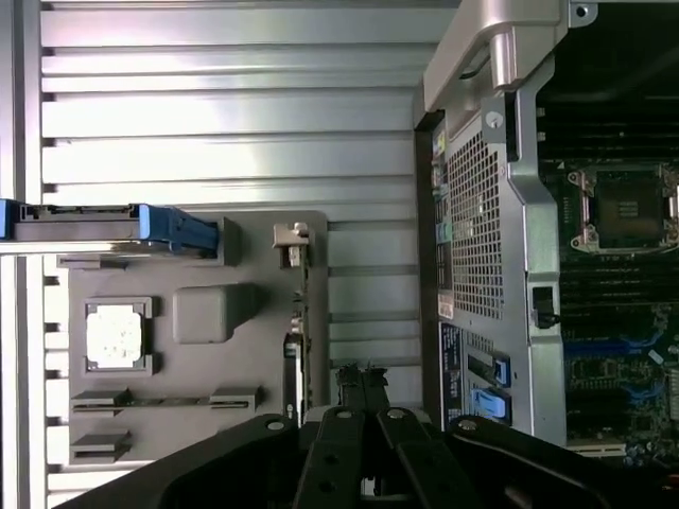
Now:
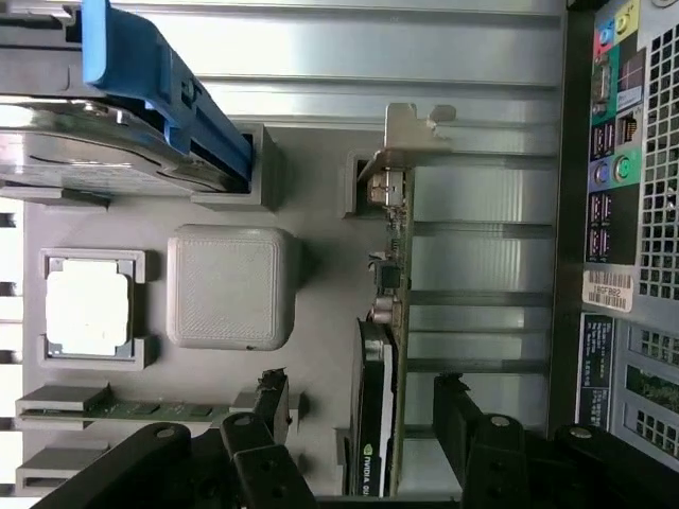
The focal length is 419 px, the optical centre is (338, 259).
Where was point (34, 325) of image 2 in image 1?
[78, 350]
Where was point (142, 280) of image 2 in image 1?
[150, 316]
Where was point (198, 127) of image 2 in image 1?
[185, 235]
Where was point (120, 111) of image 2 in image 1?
[150, 242]
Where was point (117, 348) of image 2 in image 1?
[134, 362]
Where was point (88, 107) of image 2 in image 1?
[138, 242]
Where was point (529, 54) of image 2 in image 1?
[397, 155]
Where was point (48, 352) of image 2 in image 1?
[88, 368]
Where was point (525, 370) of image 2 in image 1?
[407, 362]
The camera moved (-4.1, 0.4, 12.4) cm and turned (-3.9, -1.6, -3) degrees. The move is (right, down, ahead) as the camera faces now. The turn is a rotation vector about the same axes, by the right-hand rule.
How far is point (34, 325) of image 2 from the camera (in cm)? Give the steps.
Match in image 1: (78, 350)
Lens distortion: small
Corrected for the turn = (78, 350) rotated by (3.9, 1.6, 3) degrees = (93, 306)
Shift in x = 93 - 34 = 59 px
Pixels from centre = 93 - 338 = -245 px
Depth = (focal length * move right - pixels from centre * move ahead) / shift = (419 * (-4.1) - (-245) * 12.4) / 59 = (-1717.9 - (-3038)) / 59 = 1320.1 / 59 = 22.4 cm
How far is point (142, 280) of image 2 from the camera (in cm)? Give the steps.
Match in image 1: (150, 316)
Lens distortion: small
Corrected for the turn = (150, 316) rotated by (3.9, 1.6, 3) degrees = (163, 277)
Shift in x = 163 - 142 = 21 px
Pixels from centre = 163 - 338 = -175 px
Depth = (focal length * move right - pixels from centre * move ahead) / shift = (419 * (-4.1) - (-175) * 12.4) / 21 = (-1717.9 - (-2170)) / 21 = 452.1 / 21 = 21.5 cm
